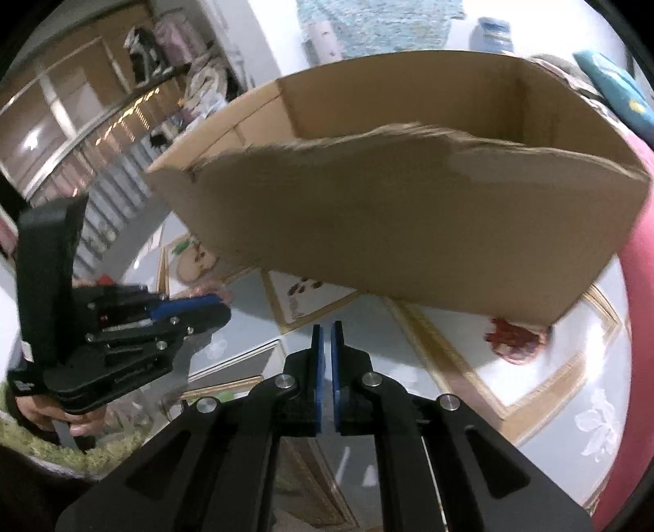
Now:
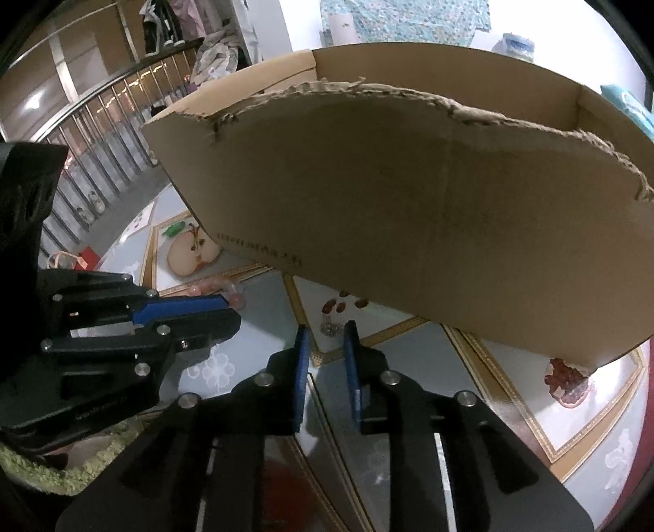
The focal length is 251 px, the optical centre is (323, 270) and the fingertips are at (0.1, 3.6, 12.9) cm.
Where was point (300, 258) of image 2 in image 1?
[274, 258]
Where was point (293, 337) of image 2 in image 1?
[268, 315]
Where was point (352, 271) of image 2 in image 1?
[312, 263]
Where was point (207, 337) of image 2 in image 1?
[206, 324]
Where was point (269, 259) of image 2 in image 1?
[252, 261]
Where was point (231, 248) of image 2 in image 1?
[225, 256]
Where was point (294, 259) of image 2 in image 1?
[270, 259]
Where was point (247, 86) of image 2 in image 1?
[218, 129]
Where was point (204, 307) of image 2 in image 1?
[203, 303]
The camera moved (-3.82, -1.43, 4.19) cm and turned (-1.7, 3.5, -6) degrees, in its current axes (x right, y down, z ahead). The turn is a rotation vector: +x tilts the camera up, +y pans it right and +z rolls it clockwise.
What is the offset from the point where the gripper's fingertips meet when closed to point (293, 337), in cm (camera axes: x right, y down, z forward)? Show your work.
Match in image 1: (268, 315)
Lens distortion: small
Without the rotation = (268, 315) rotated by (1.7, -3.5, 6) degrees = (248, 301)
Parallax in x = 248 − 293 = -45 px
Pixels from centre = 248 − 323 = -75 px
Depth = (focal length × move right − pixels from centre × move ahead) ÷ parallax = (251 × (-3.82) − (-75) × 4.19) ÷ (-45) = (-958.82 − (-314.25)) ÷ (-45) = -644.57 ÷ (-45) = 14.3 cm
Right of the camera = (x − centre x) × depth ÷ focal length = (293 − 323) × 14.3 ÷ 251 = -1.7 cm
Down from the camera = (y − centre y) × depth ÷ focal length = (337 − 270) × 14.3 ÷ 251 = 3.8 cm
Offset = (right, down, depth) − fingertips = (-1.7, 3.8, 14.3) − (0.1, 3.6, 12.9) = (-1.8, 0.2, 1.4) cm
Between the fingers? maybe
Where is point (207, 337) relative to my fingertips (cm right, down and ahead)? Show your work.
Match in image 1: (206, 324)
Lens distortion: too large to triangulate
Depth ≈ 11.7 cm
Right of the camera ≈ -6.0 cm
Down from the camera ≈ 3.5 cm
Offset = (right, down, depth) − fingertips = (-6.0, 3.5, 11.7) − (0.1, 3.6, 12.9) = (-6.1, -0.1, -1.2) cm
Between the fingers? no
